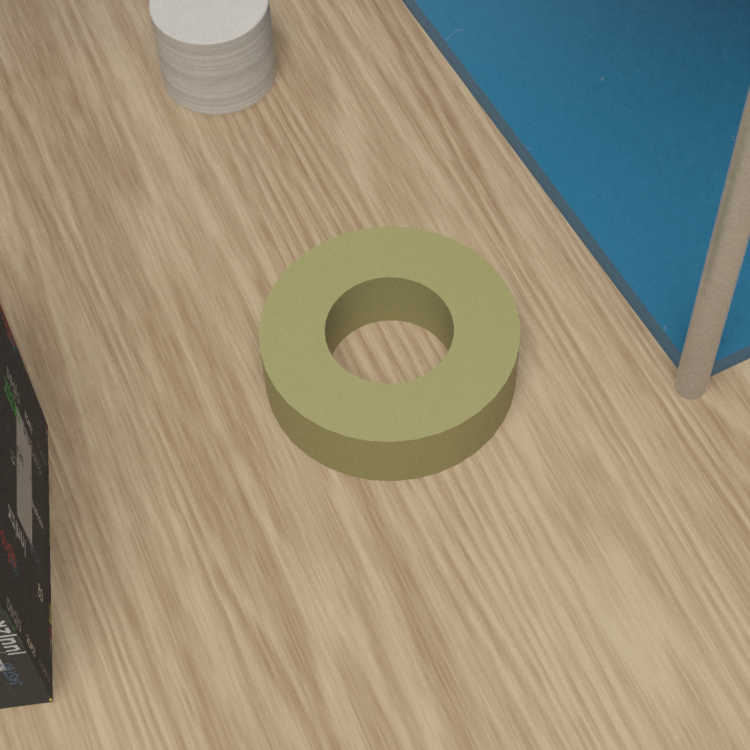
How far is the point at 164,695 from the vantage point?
1.158 ft

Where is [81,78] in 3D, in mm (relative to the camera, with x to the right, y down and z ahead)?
(-87, -88, 459)

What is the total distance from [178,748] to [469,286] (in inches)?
5.22

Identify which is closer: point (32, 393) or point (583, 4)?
point (32, 393)

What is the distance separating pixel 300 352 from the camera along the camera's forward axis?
1.248ft

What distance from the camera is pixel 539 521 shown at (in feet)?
1.23

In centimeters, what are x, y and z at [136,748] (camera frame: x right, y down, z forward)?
(-5.3, 8.3, 34.6)

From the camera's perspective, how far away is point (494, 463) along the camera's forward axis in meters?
0.38

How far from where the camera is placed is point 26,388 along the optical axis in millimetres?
368

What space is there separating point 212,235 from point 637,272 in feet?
0.38

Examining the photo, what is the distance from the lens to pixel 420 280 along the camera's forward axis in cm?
39.1

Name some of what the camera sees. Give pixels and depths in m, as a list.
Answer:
- cylinder [214,52]: 0.428 m

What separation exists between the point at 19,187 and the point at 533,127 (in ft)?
0.48

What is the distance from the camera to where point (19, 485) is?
34.4 cm

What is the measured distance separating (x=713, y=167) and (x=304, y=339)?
127mm

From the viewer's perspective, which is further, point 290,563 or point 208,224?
point 208,224

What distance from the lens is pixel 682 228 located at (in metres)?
0.41

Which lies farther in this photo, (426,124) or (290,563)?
(426,124)
